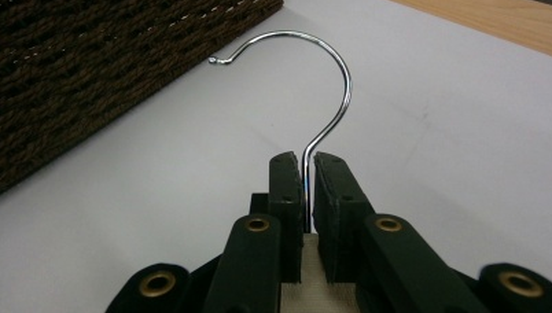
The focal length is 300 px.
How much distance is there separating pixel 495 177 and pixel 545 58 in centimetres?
10.9

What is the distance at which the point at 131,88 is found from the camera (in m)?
0.22

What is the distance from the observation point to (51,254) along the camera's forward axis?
17.5 cm

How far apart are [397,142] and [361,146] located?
0.02 m

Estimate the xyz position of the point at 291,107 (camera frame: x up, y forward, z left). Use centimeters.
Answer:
(3.4, 21.0, -1.1)

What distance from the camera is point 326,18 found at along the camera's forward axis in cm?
26.2

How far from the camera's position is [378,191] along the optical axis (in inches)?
6.53

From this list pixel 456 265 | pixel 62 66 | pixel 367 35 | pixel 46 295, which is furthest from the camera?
pixel 367 35

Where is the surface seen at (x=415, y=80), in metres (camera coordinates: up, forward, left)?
(0.053, 0.207, -0.098)

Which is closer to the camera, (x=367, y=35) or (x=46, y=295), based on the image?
(x=46, y=295)

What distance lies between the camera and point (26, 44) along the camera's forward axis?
0.544 ft

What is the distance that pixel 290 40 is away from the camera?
0.25 meters

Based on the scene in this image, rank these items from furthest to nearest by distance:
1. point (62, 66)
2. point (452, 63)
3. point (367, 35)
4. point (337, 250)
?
point (367, 35) → point (452, 63) → point (62, 66) → point (337, 250)

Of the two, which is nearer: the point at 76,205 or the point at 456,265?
the point at 456,265

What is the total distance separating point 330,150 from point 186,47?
0.14m

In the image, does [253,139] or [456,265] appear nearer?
[456,265]

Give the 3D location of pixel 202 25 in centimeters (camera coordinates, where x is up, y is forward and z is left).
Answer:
(10.1, 23.1, 5.7)

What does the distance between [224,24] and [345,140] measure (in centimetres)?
14.1

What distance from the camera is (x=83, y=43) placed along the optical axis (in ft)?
0.60

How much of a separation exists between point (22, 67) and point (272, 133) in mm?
148

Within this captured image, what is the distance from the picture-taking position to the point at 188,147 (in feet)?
0.67

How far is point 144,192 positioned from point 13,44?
0.346 ft

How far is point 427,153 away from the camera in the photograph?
0.573ft
